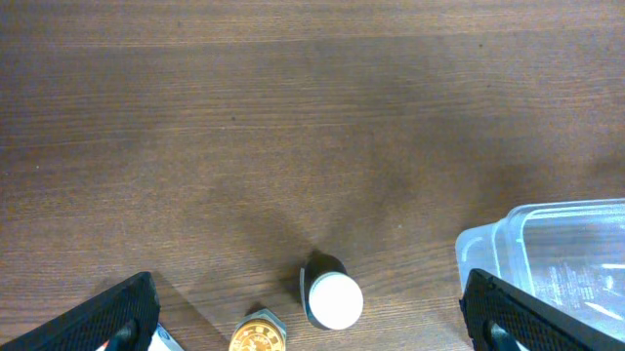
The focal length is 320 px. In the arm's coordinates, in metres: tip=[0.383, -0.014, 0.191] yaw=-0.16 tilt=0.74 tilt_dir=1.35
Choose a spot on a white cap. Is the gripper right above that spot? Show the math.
White cap: pixel (335, 296)
Spot straight below the gripper: (297, 275)
Gap right in the picture ~ 0.020 m
Gap up in the picture ~ -0.010 m
Picture right, in the arm's axes = (cos(yaw), sin(yaw)) = (cos(-0.16), sin(-0.16)) = (0.987, -0.159)
Picture up, in the arm's axes = (-sin(yaw), cos(yaw)) = (0.159, 0.987)
Move = gap right * picture right + gap up * picture up = 0.020 * (0.987, -0.159) + (-0.010) * (0.159, 0.987) = (0.018, -0.013) m
Target = tip + move = (0.383, -0.014) + (0.018, -0.013) = (0.401, -0.027) m
Distance to move = sqrt(0.018**2 + (-0.013)**2) = 0.022 m
Lined up (within 0.02 m)? 0.022 >= 0.02, so no
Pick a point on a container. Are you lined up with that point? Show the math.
Container: pixel (552, 249)
Spot straight below the gripper: (297, 275)
Gap right in the picture ~ 0.250 m
Gap up in the picture ~ 0.025 m
Picture right, in the arm's axes = (cos(yaw), sin(yaw)) = (cos(-0.16), sin(-0.16)) = (0.987, -0.159)
Picture up, in the arm's axes = (-sin(yaw), cos(yaw)) = (0.159, 0.987)
Move = gap right * picture right + gap up * picture up = 0.250 * (0.987, -0.159) + 0.025 * (0.159, 0.987) = (0.251, -0.015) m
Target = tip + move = (0.383, -0.014) + (0.251, -0.015) = (0.634, -0.029) m
Distance to move = sqrt(0.251**2 + (-0.015)**2) = 0.251 m
Lined up (within 0.02 m)? 0.251 >= 0.02, so no
